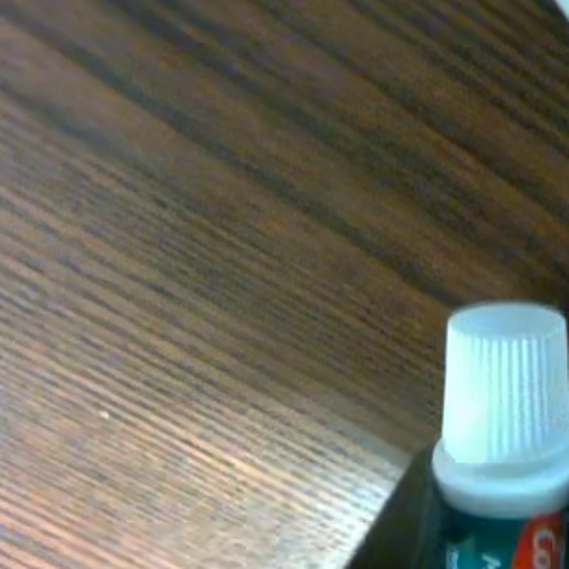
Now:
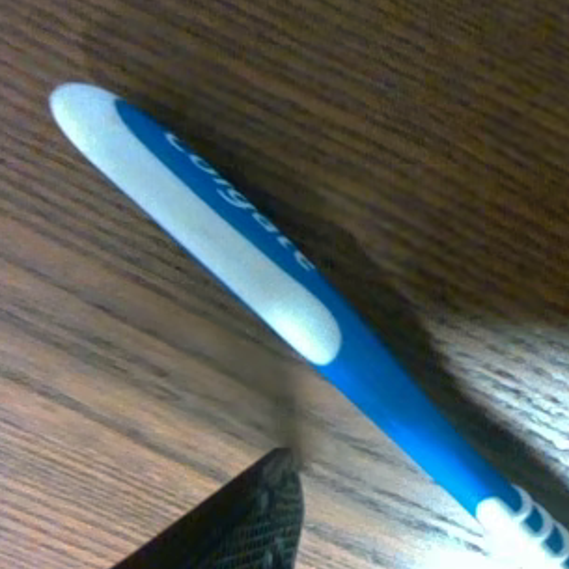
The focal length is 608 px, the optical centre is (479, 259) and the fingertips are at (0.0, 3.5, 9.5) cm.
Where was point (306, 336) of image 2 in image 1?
out of view
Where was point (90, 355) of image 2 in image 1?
[378, 164]
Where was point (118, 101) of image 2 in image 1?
out of view
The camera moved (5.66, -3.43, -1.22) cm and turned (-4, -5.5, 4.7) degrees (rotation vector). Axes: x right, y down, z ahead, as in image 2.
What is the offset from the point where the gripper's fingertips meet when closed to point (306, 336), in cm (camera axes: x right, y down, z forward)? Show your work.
Same point in image 1: out of view, so can't triangulate
Depth by eye: about 8.1 cm
Right of the camera = (x - centre x) * depth / focal length = (306 - 479) * 8.1 / 608 = -2.3 cm
Down from the camera = (y - centre y) * depth / focal length = (336 - 259) * 8.1 / 608 = 1.0 cm
Offset = (right, down, depth) - fingertips = (-2.3, 1.0, 8.1) - (0.0, 3.5, 9.5) = (-2.3, -2.5, -1.4) cm
Would closing now pinch that exact spot? no
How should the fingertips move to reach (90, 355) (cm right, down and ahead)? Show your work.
Same point in image 1: (378, 164)
Lens distortion: small
With the camera's turn undone = (378, 164) rotated by (4, 5.5, -4.7) degrees = (427, 128)
Shift in x = 427 - 90 = 337 px
Pixels from centre = 427 - 479 = -52 px
Depth = (focal length * move right - pixels from centre * move ahead) / shift = (608 * 5.66 - (-52) * (-1.22)) / 337 = (3441.28 - 63.44) / 337 = 3377.84 / 337 = 10.0 cm
Right of the camera = (x - centre x) * depth / focal length = (90 - 479) * 10.0 / 608 = -6.4 cm
Down from the camera = (y - centre y) * depth / focal length = (355 - 259) * 10.0 / 608 = 1.6 cm
Offset = (right, down, depth) - fingertips = (-6.4, 1.6, 10.0) - (0.0, 3.5, 9.5) = (-6.4, -1.9, 0.5) cm
Would closing now pinch that exact spot? no
